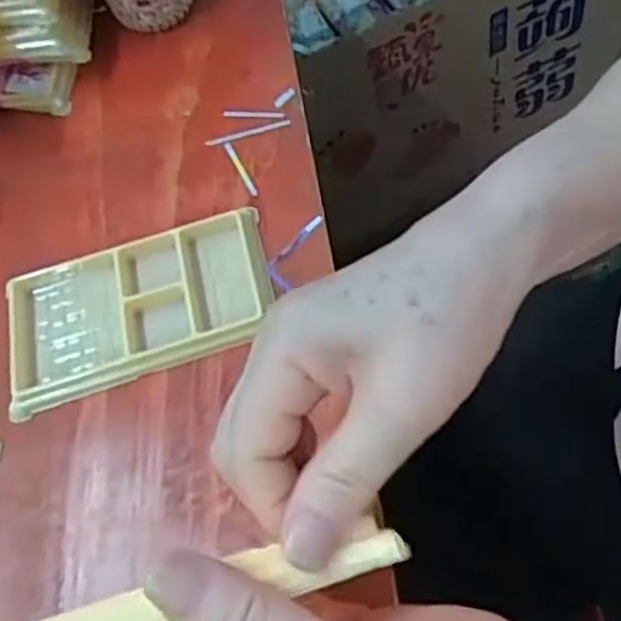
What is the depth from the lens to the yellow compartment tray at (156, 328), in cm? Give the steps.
Edge pixels: (9, 352), (267, 266)
Physical size across the line of sight ~ 14.1 cm
Size in pixels = sqrt((267 - 9)**2 + (352 - 266)**2) = 272 px
Focal length ~ 730 px
Distance = focal length * physical size / size in pixels = 730 * 14.1 / 272 = 37.8 cm
